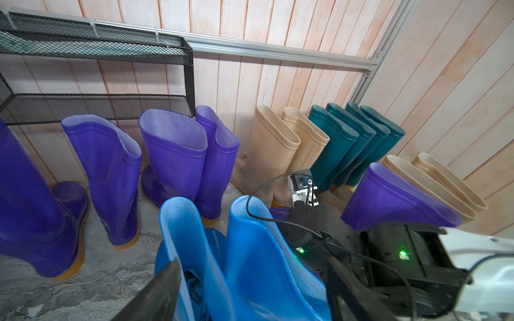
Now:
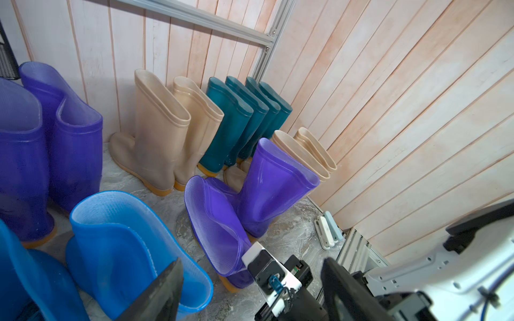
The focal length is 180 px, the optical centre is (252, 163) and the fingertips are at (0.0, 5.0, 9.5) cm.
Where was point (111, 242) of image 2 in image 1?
[251, 238]
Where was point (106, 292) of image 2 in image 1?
[233, 281]
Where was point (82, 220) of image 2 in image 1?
[237, 214]
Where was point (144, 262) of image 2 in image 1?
[278, 262]
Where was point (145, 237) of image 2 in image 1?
[276, 240]
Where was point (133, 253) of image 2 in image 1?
[266, 253]
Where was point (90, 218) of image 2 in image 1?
[241, 214]
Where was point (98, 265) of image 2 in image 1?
[238, 257]
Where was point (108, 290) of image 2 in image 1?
[235, 280]
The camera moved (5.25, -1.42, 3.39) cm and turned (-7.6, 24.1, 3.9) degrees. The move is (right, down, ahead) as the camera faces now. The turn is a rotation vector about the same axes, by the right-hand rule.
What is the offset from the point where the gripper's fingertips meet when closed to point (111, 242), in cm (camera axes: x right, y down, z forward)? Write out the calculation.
In image 1: (251, 238)
Lens distortion: small
With the camera's turn undone = (251, 238) rotated by (7.6, -24.1, -3.9) degrees = (177, 219)
Parallax in x = 177 - 111 = 66 px
Pixels from centre = 177 - 252 = -75 px
Depth = (focal length · move right - pixels from centre · move ahead) / parallax = (180 · 5.25 - (-75) · 3.39) / 66 = (945 - (-254.25)) / 66 = 1199.25 / 66 = 18.2 cm
Right of the camera ≈ -14.2 cm
Down from the camera ≈ 7.4 cm
From the fingertips = (right, down, depth) - fingertips = (-14.2, 7.4, 18.2) - (0.0, 5.0, 9.5) = (-14.2, 2.4, 8.7) cm
Between the fingers? no
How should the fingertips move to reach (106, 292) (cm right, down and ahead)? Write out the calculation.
In image 1: (233, 281)
Lens distortion: small
With the camera's turn undone = (233, 281) rotated by (7.6, -24.1, -3.9) degrees = (161, 266)
Parallax in x = 161 - 106 = 55 px
Pixels from centre = 161 - 252 = -91 px
Depth = (focal length · move right - pixels from centre · move ahead) / parallax = (180 · 5.25 - (-91) · 3.39) / 55 = (945 - (-308.49)) / 55 = 1253.49 / 55 = 22.8 cm
Right of the camera ≈ -18.5 cm
Down from the camera ≈ 15.3 cm
From the fingertips = (right, down, depth) - fingertips = (-18.5, 15.3, 22.8) - (0.0, 5.0, 9.5) = (-18.5, 10.3, 13.3) cm
Between the fingers? no
